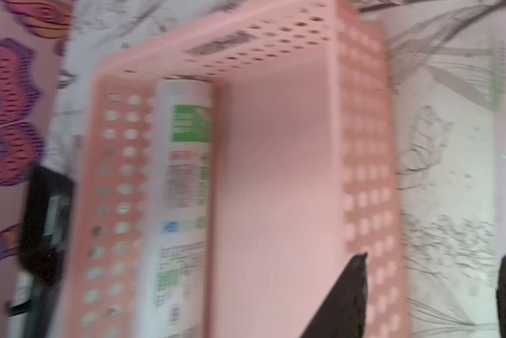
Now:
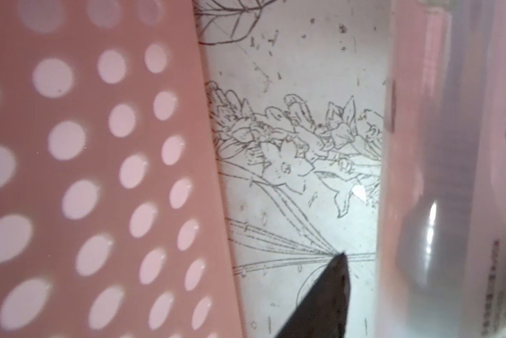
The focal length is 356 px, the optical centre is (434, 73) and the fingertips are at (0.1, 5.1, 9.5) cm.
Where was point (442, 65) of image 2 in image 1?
out of view
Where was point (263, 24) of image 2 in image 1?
[428, 176]
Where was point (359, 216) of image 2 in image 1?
[484, 295]
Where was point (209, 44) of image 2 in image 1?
[402, 189]
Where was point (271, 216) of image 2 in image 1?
[431, 295]
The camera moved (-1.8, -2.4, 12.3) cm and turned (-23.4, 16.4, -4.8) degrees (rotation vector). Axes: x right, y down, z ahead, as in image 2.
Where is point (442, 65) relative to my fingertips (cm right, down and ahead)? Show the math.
Match in image 1: out of view, so can't triangulate
Depth ≈ 8.1 cm
Right of the camera = (x − centre x) × depth ÷ focal length = (442 − 434) × 8.1 ÷ 356 = 0.2 cm
Down from the camera = (y − centre y) × depth ÷ focal length = (65 − 73) × 8.1 ÷ 356 = -0.2 cm
From the fingertips = (right, down, depth) − fingertips = (0.2, -0.2, 8.1) − (0.1, 5.1, 9.5) = (0.1, -5.3, -1.4) cm
Between the fingers? no
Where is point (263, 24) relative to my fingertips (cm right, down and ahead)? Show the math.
Match in image 1: (428, 176)
Lens distortion: small
Without the rotation = (428, 176) rotated by (23.4, -16.4, 4.8) degrees = (321, 23)
Disparity in x = 321 − 263 = 58 px
Pixels from centre = 321 − 434 = -113 px
Depth = (focal length × move right − pixels from centre × move ahead) ÷ disparity = (356 × (-1.8) − (-113) × 12.3) ÷ 58 = (-640.8 − (-1389.9)) ÷ 58 = 749.1 ÷ 58 = 12.9 cm
Right of the camera ≈ -6.2 cm
Down from the camera ≈ -1.6 cm
From the fingertips = (right, down, depth) − fingertips = (-6.2, -1.6, 12.9) − (0.1, 5.1, 9.5) = (-6.3, -6.7, 3.4) cm
Between the fingers? no
